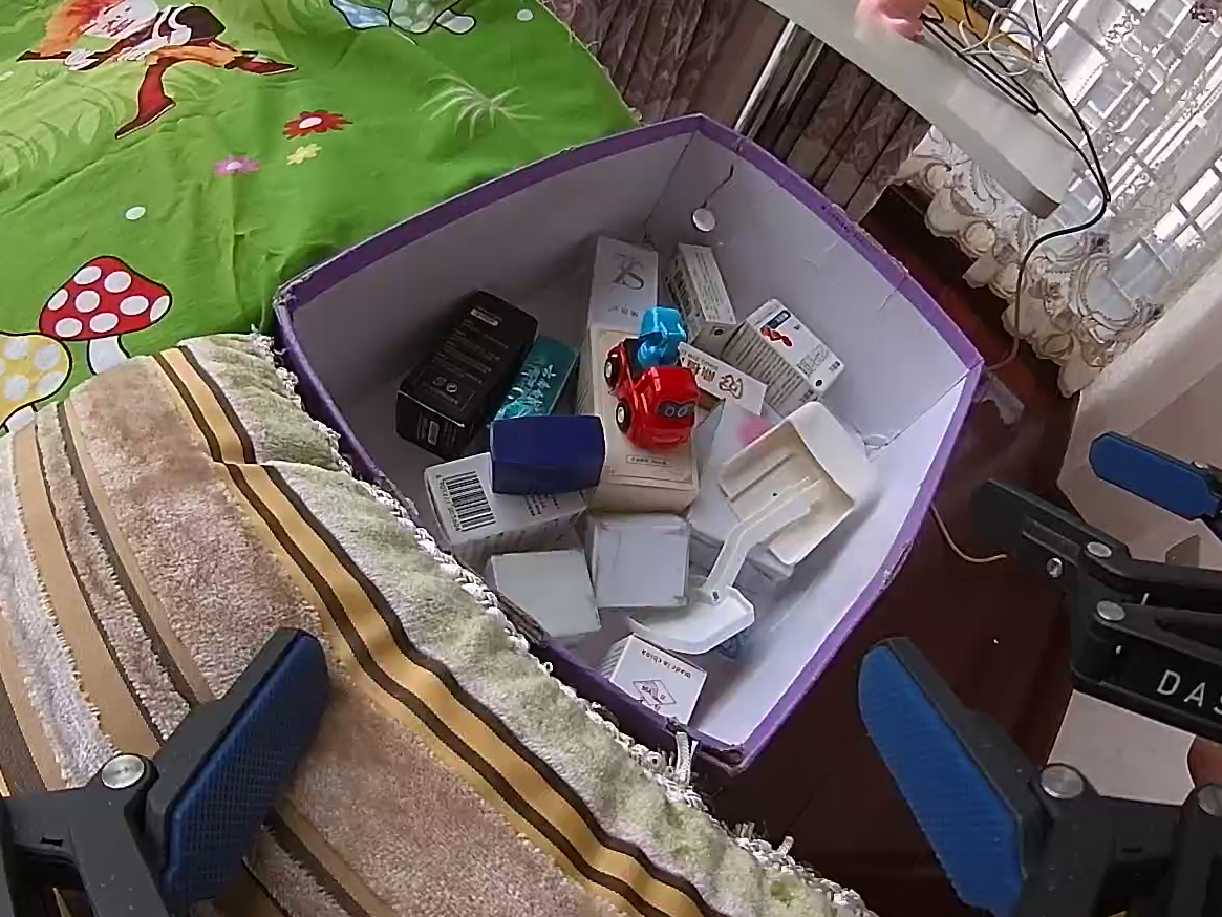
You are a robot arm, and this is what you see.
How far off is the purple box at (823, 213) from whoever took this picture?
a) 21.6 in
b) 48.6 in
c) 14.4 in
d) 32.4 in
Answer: c
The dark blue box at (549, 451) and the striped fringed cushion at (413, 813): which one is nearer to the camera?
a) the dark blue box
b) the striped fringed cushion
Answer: b
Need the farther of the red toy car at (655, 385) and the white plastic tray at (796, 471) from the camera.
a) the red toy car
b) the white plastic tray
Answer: b
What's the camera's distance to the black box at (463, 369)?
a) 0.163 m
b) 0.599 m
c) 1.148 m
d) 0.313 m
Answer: d
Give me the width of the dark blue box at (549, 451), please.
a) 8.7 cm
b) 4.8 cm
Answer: b
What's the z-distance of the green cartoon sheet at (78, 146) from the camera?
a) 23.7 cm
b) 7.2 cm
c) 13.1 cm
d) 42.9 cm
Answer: a
